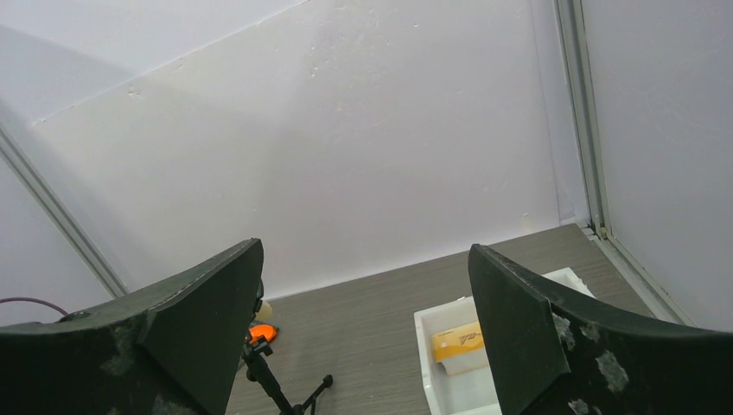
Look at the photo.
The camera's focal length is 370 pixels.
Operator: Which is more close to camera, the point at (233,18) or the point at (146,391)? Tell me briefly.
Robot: The point at (146,391) is closest.
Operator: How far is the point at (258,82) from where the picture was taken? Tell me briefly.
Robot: The depth is 746 millimeters.
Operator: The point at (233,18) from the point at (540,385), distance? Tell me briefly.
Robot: Looks like 791 millimeters.
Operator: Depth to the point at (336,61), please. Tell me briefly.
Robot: Its depth is about 711 millimeters.
